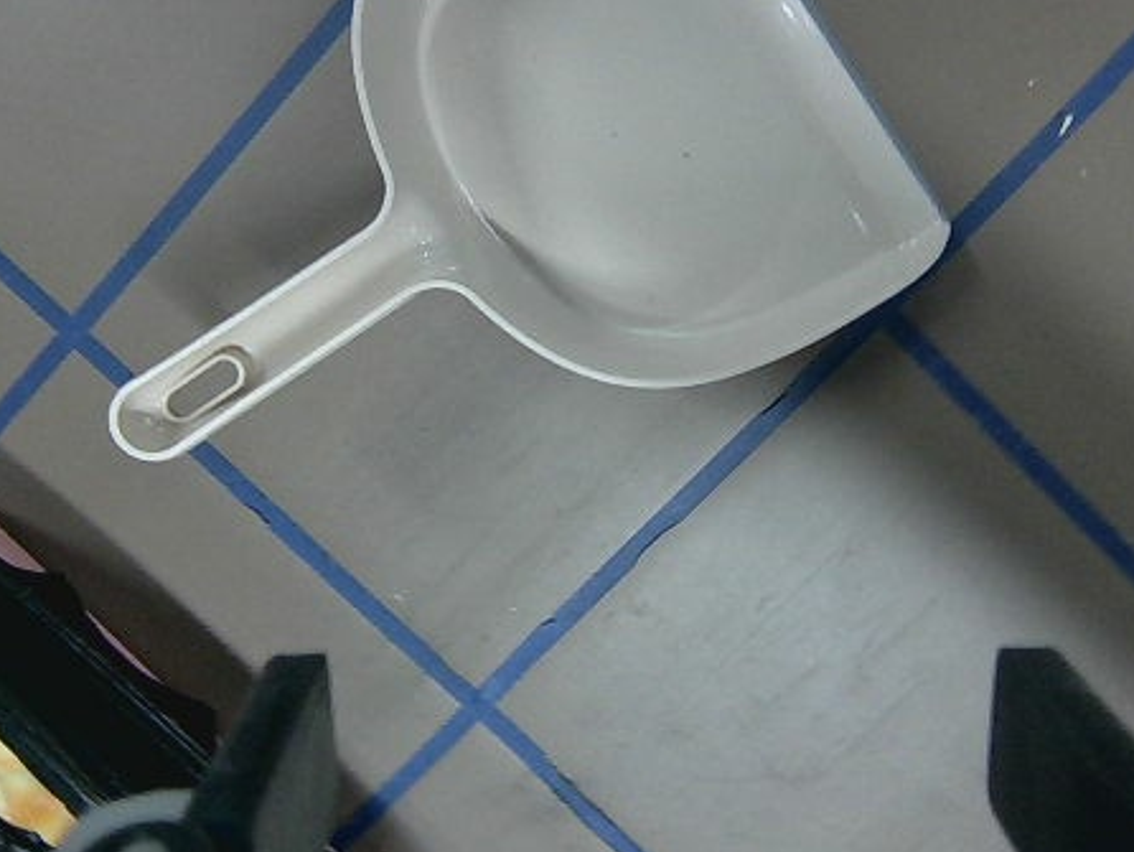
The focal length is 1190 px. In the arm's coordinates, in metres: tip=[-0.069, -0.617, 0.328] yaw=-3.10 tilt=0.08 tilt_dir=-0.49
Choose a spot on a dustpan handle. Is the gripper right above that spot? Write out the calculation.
Dustpan handle: at (197, 390)
Spot straight below the gripper: (678, 339)
Error right in the picture ≈ -0.169 m
Error up in the picture ≈ -0.007 m
Picture right, in the arm's axes = (cos(yaw), sin(yaw)) = (cos(-3.10), sin(-3.10)) = (-0.999, -0.042)
Picture up, in the arm's axes = (-sin(yaw), cos(yaw)) = (0.042, -0.999)
Move = error right × picture right + error up × picture up = -0.169 × (-0.999, -0.042) + (-0.007) × (0.042, -0.999) = (0.169, 0.014) m
Goal = tip + move = (-0.069, -0.617) + (0.169, 0.014) = (0.100, -0.603) m
Distance to move = √(0.169² + 0.014²) = 0.170 m
Lined up (within 0.02 m)? 0.170 ≥ 0.02, so no
